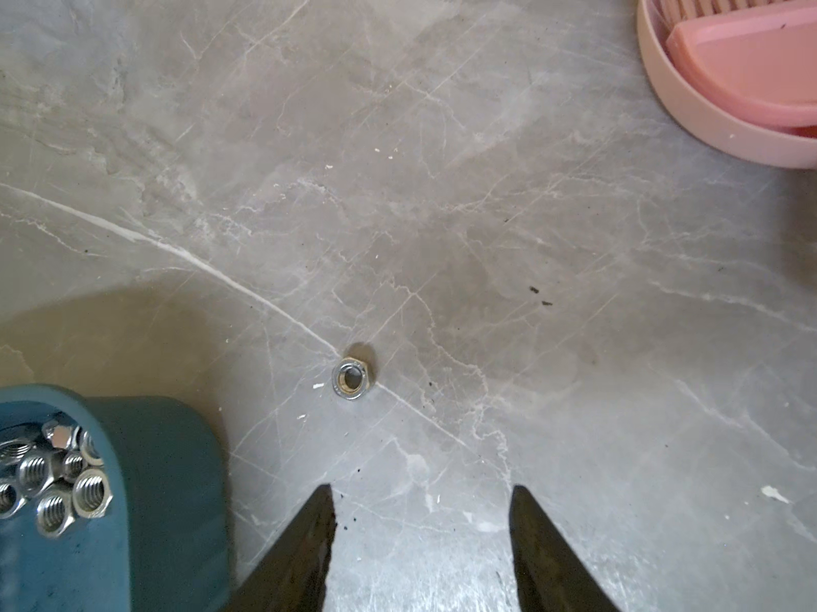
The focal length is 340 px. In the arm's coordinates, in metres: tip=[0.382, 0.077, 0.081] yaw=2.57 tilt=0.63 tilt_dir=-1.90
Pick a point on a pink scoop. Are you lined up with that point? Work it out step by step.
Pink scoop: at (791, 65)
Spot straight below the gripper: (439, 441)
Error right in the image: about 0.154 m
Error up in the image: about 0.158 m
Image right, in the arm's axes = (cos(yaw), sin(yaw)) = (cos(2.57), sin(2.57)) = (-0.841, 0.541)
Image up, in the arm's axes = (-sin(yaw), cos(yaw)) = (-0.541, -0.841)
Move = error right * image right + error up * image up = 0.154 * (-0.841, 0.541) + 0.158 * (-0.541, -0.841) = (-0.215, -0.050) m
New position = tip + move = (0.382, 0.077) + (-0.215, -0.050) = (0.167, 0.027) m
Length of the move = sqrt((-0.215)^2 + (-0.050)^2) = 0.221 m
Lined up (within 0.02 m)? 0.221 >= 0.02, so no
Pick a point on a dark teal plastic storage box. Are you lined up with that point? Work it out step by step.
Dark teal plastic storage box: at (144, 557)
Spot straight below the gripper: (439, 441)
Error right in the image: about -0.104 m
Error up in the image: about -0.031 m
Image right, in the arm's axes = (cos(yaw), sin(yaw)) = (cos(2.57), sin(2.57)) = (-0.841, 0.541)
Image up, in the arm's axes = (-sin(yaw), cos(yaw)) = (-0.541, -0.841)
Move = error right * image right + error up * image up = -0.104 * (-0.841, 0.541) + (-0.031) * (-0.541, -0.841) = (0.104, -0.030) m
New position = tip + move = (0.382, 0.077) + (0.104, -0.030) = (0.486, 0.047) m
Length of the move = sqrt(0.104^2 + (-0.030)^2) = 0.108 m
Lined up (within 0.02 m)? 0.108 >= 0.02, so no
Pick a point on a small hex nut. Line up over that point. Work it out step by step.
Small hex nut: at (352, 373)
Spot straight below the gripper: (439, 441)
Error right in the image: about -0.045 m
Error up in the image: about 0.031 m
Image right, in the arm's axes = (cos(yaw), sin(yaw)) = (cos(2.57), sin(2.57)) = (-0.841, 0.541)
Image up, in the arm's axes = (-sin(yaw), cos(yaw)) = (-0.541, -0.841)
Move = error right * image right + error up * image up = -0.045 * (-0.841, 0.541) + 0.031 * (-0.541, -0.841) = (0.021, -0.050) m
New position = tip + move = (0.382, 0.077) + (0.021, -0.050) = (0.403, 0.027) m
Length of the move = sqrt(0.021^2 + (-0.050)^2) = 0.054 m
Lined up before moving (within 0.02 m)? 0.054 >= 0.02, so no
